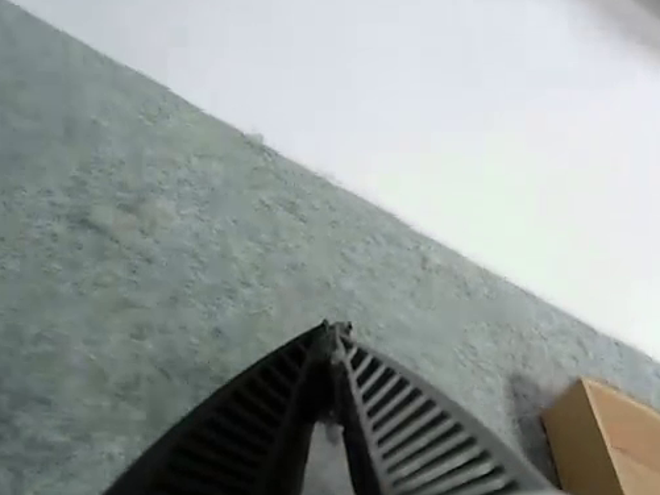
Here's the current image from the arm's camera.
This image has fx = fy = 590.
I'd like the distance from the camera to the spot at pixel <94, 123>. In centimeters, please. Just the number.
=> 37.5
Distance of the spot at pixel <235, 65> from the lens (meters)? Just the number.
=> 0.440
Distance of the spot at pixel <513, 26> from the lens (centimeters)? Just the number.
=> 40.2
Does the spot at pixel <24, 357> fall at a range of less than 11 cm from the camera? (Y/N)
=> N
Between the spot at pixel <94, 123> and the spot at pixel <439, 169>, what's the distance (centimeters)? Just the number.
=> 24.8
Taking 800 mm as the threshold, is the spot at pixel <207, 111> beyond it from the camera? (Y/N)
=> N
